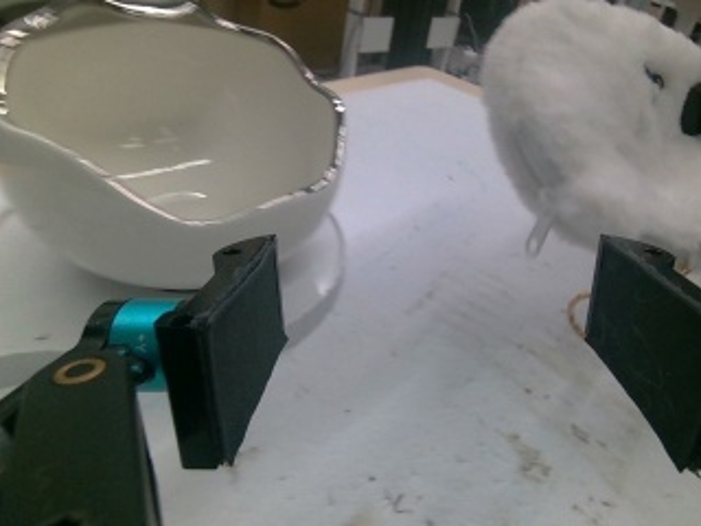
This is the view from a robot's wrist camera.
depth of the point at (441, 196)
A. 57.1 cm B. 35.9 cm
B.
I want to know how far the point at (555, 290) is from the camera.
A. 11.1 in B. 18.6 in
A.
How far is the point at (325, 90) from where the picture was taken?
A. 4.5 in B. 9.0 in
B.
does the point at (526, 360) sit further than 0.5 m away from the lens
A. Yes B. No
B.
